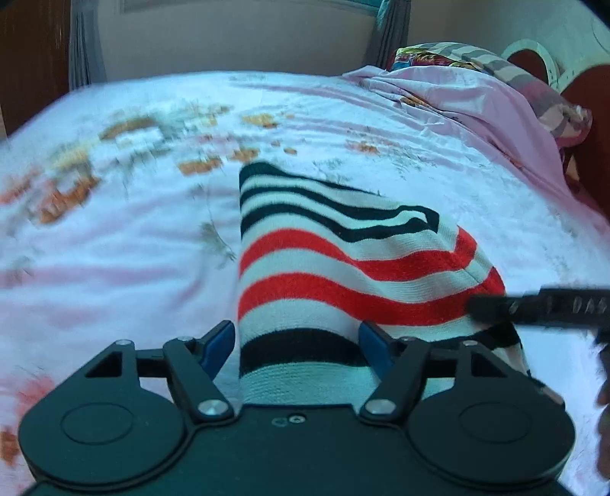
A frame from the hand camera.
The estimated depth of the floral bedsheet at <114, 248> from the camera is 239 millimetres.
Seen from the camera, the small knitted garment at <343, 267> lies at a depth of 182 millimetres.
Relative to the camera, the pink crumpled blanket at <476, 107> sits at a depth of 559 millimetres.
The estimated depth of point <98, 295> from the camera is 200 millimetres.
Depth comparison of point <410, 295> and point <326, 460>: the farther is point <410, 295>.
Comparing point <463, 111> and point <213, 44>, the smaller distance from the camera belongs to point <463, 111>.
